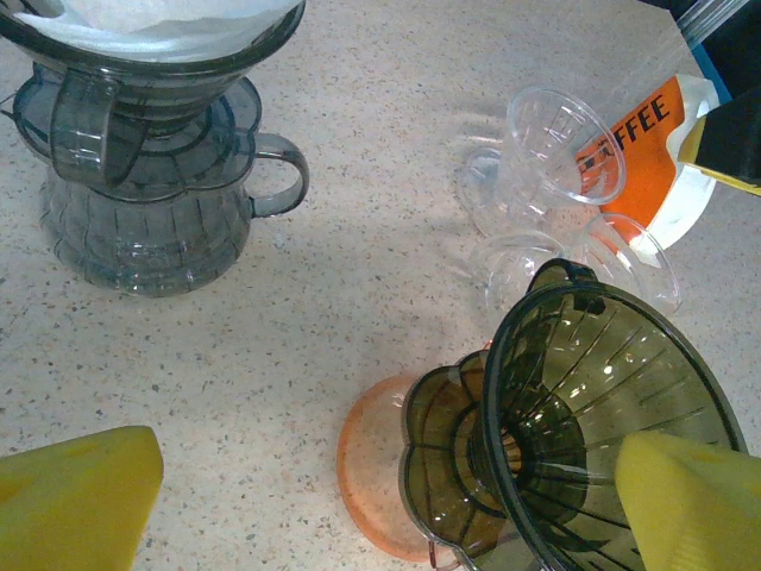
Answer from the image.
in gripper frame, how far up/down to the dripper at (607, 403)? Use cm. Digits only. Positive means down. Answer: 5.7
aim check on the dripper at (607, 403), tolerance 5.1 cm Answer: no
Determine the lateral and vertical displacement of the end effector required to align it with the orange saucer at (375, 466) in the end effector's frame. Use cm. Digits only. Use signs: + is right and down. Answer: (-0.7, 14.8)
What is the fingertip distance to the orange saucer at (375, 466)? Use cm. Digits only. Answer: 19.6
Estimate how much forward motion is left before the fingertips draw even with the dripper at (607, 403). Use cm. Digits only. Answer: 8.1
